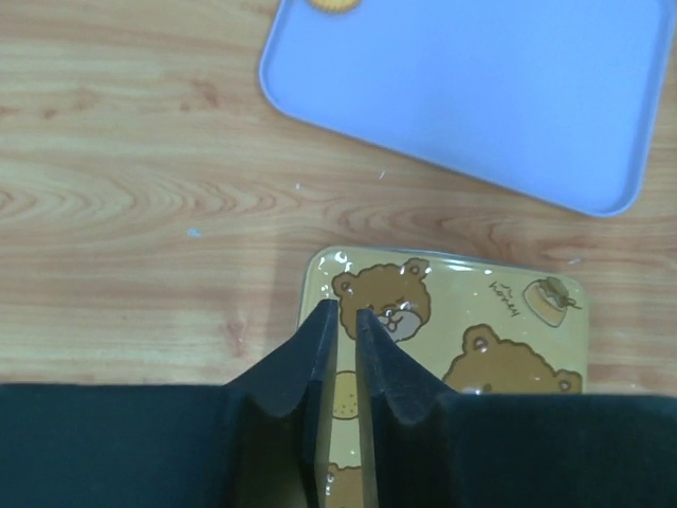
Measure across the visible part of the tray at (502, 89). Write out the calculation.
Actual size: about 30.7 cm
Opposite edges: (277, 107), (656, 107)
Apparent size = 656 - 277 = 379 px
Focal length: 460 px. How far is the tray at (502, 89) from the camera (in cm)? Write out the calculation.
Distance from the camera = focal length * actual size / apparent size = 460 * 30.7 / 379 = 37.3 cm
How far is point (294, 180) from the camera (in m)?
0.342
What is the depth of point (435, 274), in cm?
28.3
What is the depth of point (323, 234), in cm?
34.0
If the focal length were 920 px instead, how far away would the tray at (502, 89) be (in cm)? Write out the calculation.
Distance from the camera = focal length * actual size / apparent size = 920 * 30.7 / 379 = 74.5 cm
